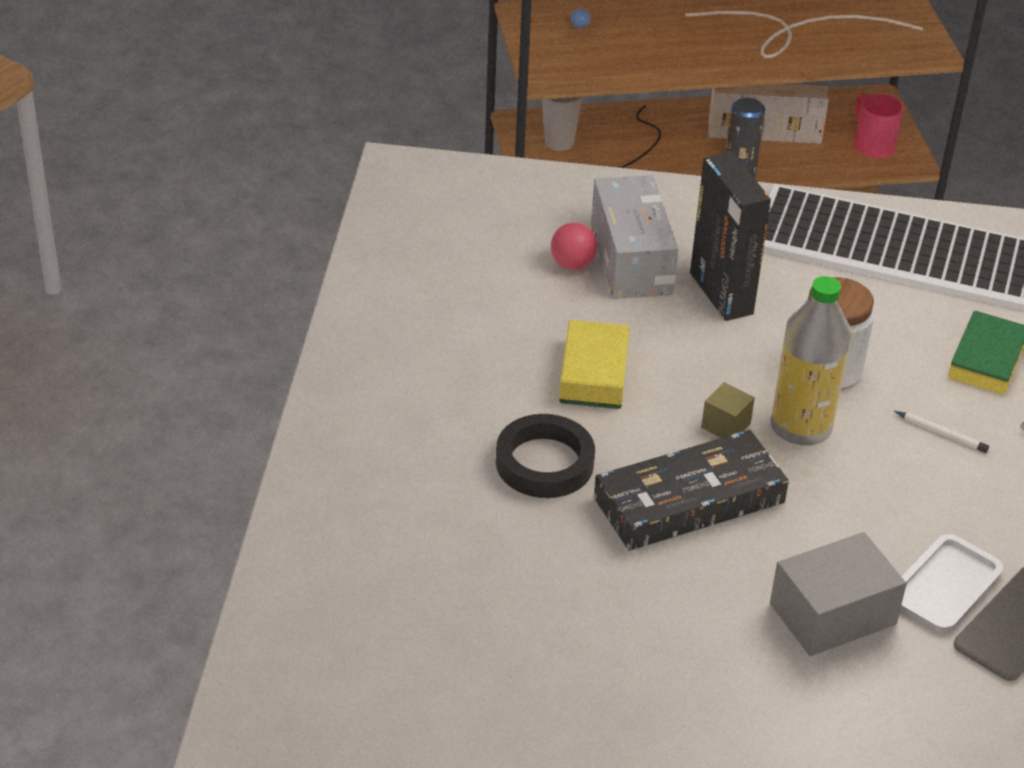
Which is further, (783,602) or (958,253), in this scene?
(958,253)

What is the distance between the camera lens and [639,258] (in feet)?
7.781

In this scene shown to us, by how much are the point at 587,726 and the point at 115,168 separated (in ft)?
7.610

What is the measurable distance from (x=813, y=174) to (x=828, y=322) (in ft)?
3.942

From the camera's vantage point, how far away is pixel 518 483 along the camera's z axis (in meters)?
2.155

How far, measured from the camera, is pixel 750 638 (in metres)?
2.021

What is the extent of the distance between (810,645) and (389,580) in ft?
1.406

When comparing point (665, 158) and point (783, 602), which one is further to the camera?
point (665, 158)

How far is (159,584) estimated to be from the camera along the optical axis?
3.154m

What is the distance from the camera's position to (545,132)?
10.849ft

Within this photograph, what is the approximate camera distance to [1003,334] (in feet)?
7.692

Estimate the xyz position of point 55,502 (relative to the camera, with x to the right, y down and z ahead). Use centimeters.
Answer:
(-74.0, 19.2, 327.8)

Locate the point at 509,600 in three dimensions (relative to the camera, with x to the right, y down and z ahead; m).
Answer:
(-0.003, 0.219, 2.047)

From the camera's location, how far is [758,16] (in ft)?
10.655

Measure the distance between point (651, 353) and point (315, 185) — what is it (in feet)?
5.664

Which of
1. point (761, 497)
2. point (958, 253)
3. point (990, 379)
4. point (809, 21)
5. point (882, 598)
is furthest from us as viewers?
point (809, 21)

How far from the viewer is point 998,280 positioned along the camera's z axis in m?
2.434
